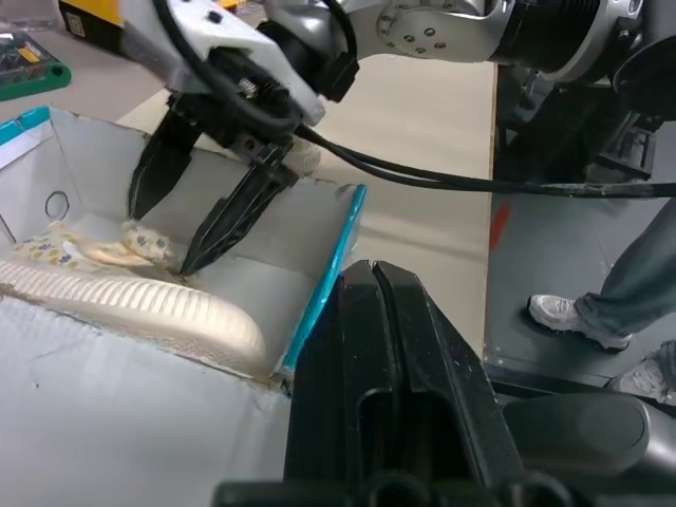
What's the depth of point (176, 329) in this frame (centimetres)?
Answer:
approx. 16.1 cm
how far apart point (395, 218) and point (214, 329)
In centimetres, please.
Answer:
approx. 21.5 cm
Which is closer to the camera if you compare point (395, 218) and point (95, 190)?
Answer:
point (95, 190)
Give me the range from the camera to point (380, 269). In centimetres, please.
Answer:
approx. 8.2 cm
